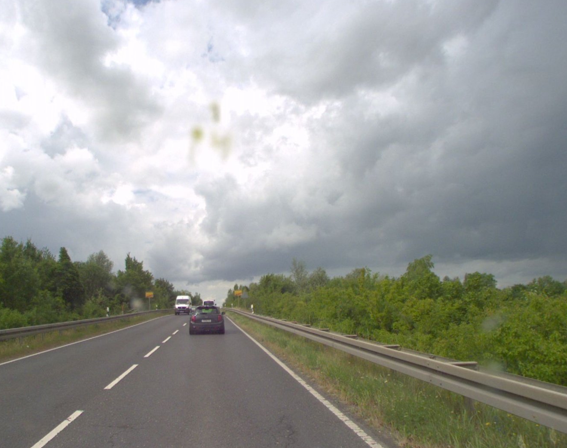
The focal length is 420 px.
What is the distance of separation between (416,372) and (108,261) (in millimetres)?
71822

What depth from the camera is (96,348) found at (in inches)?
506

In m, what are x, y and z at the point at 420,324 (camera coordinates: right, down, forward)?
(3.52, 2.67, 11.63)

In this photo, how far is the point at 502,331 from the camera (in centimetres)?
752

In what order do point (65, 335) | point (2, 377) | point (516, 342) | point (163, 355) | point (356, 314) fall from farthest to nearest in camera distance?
1. point (65, 335)
2. point (356, 314)
3. point (163, 355)
4. point (2, 377)
5. point (516, 342)

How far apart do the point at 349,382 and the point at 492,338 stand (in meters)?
2.41

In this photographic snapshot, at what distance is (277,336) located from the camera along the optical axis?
49.8 ft

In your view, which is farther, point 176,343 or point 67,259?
point 67,259

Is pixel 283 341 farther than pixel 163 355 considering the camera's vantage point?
Yes

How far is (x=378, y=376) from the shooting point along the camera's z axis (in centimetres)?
687

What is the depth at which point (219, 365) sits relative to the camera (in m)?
9.51

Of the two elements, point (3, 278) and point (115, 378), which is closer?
point (115, 378)

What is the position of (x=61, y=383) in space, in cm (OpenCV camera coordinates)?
(-423, 294, 699)

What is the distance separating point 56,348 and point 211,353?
19.3ft

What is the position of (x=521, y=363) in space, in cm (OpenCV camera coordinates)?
(355, 215, 691)

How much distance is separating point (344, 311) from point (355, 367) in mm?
8131

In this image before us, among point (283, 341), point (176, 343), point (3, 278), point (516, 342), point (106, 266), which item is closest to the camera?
point (516, 342)

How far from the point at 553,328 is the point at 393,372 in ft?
8.15

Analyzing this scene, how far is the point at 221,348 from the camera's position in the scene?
1306 cm

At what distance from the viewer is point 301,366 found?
9016 mm

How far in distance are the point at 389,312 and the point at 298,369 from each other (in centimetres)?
511

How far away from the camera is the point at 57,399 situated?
5.84 meters

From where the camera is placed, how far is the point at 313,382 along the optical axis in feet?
24.4
